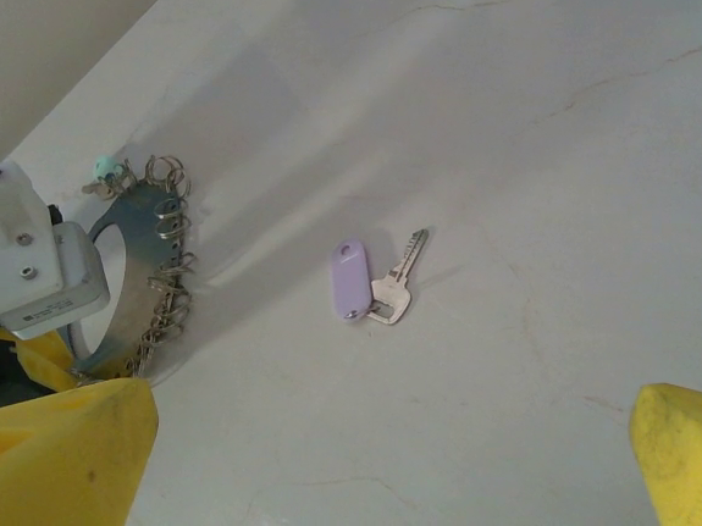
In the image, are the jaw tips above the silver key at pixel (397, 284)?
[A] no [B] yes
[A]
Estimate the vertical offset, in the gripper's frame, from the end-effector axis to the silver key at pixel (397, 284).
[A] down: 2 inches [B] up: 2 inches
[A]
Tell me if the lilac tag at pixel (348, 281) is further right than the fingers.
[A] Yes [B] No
[B]
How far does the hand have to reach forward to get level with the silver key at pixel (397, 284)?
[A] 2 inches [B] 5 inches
[B]
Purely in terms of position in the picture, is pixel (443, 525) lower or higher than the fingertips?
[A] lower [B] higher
[A]
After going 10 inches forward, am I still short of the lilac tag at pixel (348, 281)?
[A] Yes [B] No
[B]
